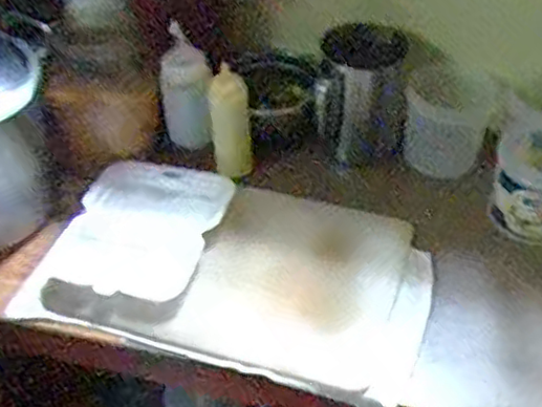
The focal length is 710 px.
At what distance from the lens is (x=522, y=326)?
0.794 metres

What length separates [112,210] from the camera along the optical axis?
0.903m

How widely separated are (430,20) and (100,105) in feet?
1.433

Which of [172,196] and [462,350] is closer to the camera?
[462,350]

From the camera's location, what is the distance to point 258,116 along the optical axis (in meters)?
0.918

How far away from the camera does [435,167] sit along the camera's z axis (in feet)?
3.270

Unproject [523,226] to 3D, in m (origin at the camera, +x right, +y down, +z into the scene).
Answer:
(0.298, 0.027, 0.832)

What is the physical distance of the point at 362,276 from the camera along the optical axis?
83.4cm

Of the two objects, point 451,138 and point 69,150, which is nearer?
point 69,150

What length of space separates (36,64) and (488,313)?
24.15 inches

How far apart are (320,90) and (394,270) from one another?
0.233 meters

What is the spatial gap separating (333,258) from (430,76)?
0.292m

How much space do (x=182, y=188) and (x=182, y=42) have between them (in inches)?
8.37

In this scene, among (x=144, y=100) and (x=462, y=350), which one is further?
(x=144, y=100)

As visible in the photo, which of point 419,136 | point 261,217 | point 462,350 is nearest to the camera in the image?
point 462,350

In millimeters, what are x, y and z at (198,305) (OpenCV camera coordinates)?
(-80, 113, 792)

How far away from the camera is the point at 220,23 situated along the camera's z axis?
0.806 meters

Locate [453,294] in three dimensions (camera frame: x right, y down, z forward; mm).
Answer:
(211, 105, 816)

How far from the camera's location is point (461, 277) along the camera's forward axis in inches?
32.63

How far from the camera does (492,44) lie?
94.8 cm

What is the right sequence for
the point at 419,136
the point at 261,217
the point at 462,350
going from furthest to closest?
the point at 419,136 → the point at 261,217 → the point at 462,350

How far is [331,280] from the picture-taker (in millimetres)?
833

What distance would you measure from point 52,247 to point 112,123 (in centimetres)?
16.6
